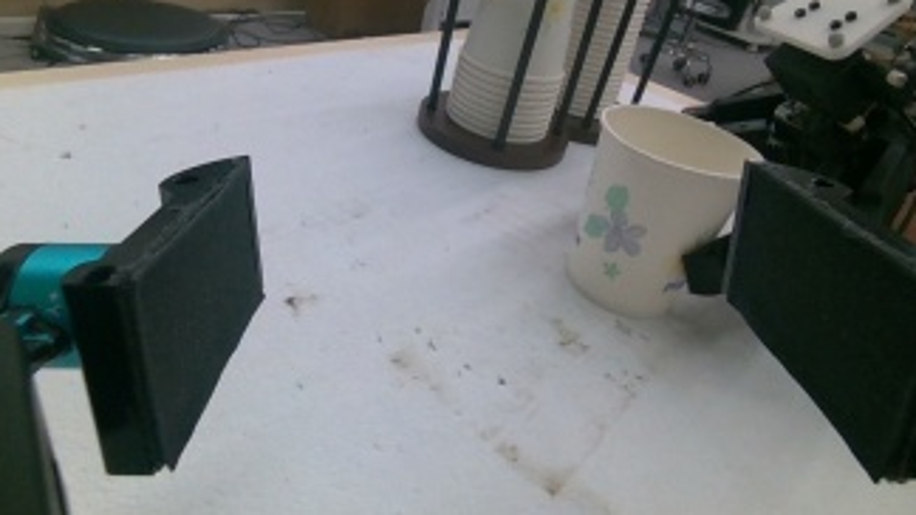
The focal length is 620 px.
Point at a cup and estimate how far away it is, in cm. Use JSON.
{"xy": [660, 196], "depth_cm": 24.9}
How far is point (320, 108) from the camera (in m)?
0.426
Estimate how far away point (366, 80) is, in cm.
49.3
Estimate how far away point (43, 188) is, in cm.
28.2
